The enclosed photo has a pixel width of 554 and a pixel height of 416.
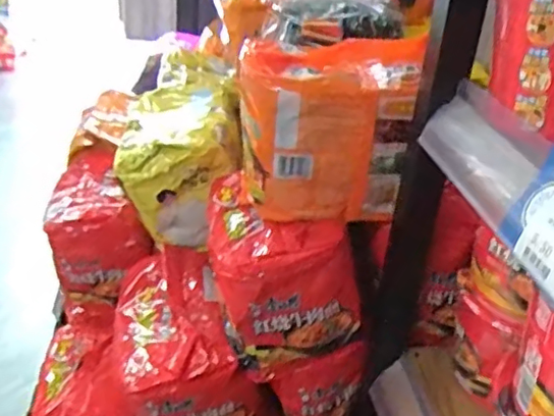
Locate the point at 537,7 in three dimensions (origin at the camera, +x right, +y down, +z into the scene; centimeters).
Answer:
(15.5, -12.0, 35.3)

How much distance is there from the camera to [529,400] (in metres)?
0.401

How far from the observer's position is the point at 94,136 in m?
0.925

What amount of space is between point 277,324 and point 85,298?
34.4cm

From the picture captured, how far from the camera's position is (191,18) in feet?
4.684

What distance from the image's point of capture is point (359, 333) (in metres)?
0.614

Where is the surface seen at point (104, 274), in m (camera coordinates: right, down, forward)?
(-0.224, 0.087, 0.803)

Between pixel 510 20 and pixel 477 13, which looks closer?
pixel 510 20

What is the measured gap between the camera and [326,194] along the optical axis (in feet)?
1.890

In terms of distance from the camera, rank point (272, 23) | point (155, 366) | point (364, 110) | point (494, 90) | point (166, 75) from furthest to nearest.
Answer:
point (166, 75) > point (272, 23) > point (155, 366) > point (364, 110) > point (494, 90)

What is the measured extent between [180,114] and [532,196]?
1.811 feet

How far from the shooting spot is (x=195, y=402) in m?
0.625

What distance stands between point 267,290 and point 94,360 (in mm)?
307

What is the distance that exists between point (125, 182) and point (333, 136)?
11.18 inches

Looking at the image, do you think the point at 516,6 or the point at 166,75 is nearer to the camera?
the point at 516,6

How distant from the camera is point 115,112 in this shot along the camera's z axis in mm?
1073

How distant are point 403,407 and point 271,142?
0.906ft

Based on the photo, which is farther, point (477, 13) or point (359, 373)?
point (359, 373)

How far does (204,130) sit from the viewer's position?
71.8 centimetres

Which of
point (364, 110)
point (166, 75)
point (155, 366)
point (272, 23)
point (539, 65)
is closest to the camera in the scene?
point (539, 65)

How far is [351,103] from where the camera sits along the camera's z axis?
527 millimetres

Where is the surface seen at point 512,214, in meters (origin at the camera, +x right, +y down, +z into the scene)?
(0.141, 0.004, 0.356)

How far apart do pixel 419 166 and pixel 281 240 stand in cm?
14.6
